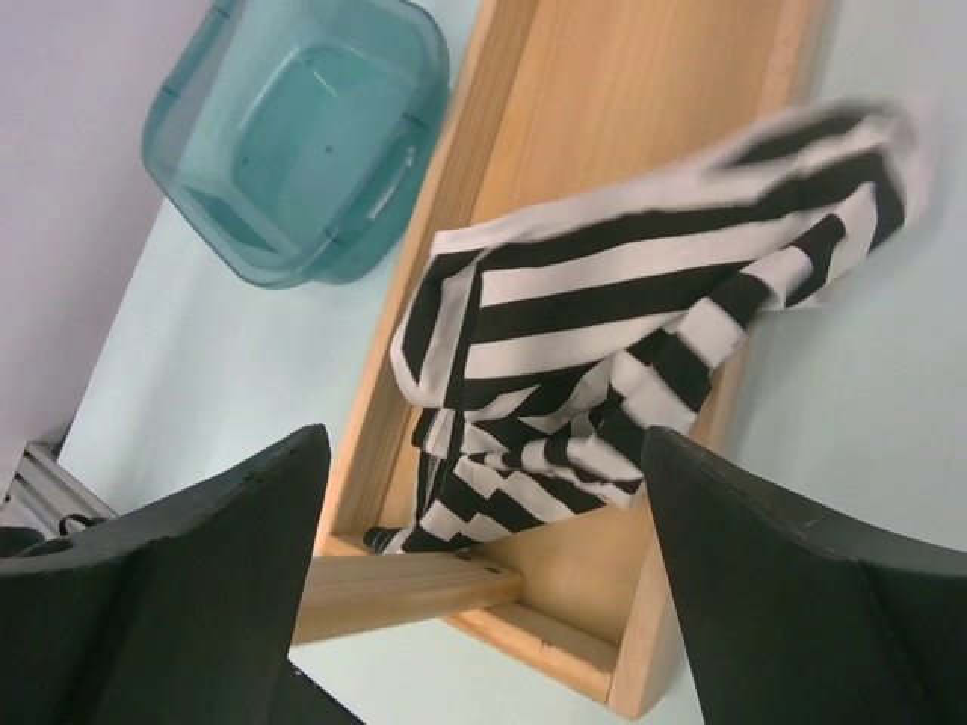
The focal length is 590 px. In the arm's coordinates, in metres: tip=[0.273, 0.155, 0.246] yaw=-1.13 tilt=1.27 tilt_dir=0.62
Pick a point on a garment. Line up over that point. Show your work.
Garment: pixel (568, 325)
Where the gripper would land: (688, 508)
Gap right in the image: about -0.028 m
Gap up in the image: about 0.083 m
Image right, in the arm's axes = (cos(yaw), sin(yaw)) = (cos(-1.13), sin(-1.13)) = (0.427, -0.904)
Image up, in the arm's axes = (-sin(yaw), cos(yaw)) = (0.904, 0.427)
Move = gap right * image right + gap up * image up = -0.028 * (0.427, -0.904) + 0.083 * (0.904, 0.427) = (0.063, 0.061) m
Goal = tip + move = (0.273, 0.155) + (0.063, 0.061) = (0.336, 0.216) m
Distance to move = sqrt(0.063^2 + 0.061^2) = 0.088 m
Already lined up (within 0.02 m)? 0.088 >= 0.02, so no
